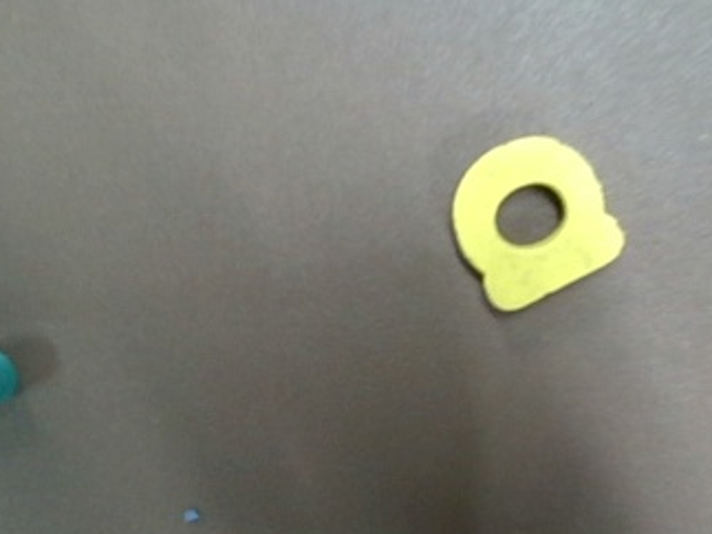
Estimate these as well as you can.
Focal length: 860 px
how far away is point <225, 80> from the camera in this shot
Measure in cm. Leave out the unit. 14.7
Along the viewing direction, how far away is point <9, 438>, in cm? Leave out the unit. 15.9
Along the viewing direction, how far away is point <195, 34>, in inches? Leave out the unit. 5.8
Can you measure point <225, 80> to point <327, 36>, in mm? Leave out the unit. 18
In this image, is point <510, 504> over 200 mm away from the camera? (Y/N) N
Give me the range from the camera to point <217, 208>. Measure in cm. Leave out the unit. 15.0
